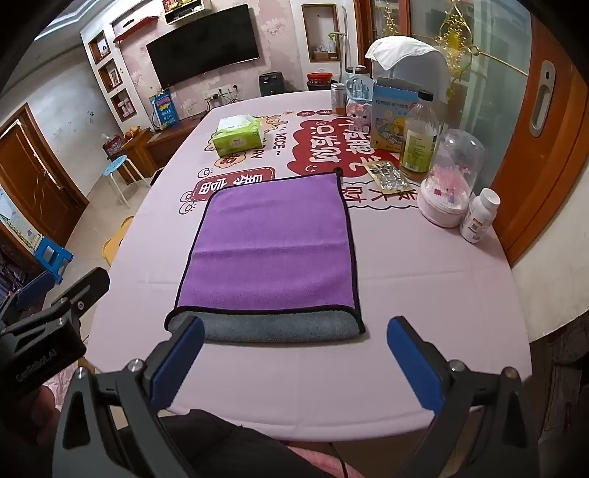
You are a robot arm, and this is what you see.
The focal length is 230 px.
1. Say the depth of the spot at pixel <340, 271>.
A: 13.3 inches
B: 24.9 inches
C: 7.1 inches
A
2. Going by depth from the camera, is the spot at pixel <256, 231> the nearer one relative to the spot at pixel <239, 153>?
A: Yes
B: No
A
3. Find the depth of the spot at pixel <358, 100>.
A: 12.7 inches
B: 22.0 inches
B
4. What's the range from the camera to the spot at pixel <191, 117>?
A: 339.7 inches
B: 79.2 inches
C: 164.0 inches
B
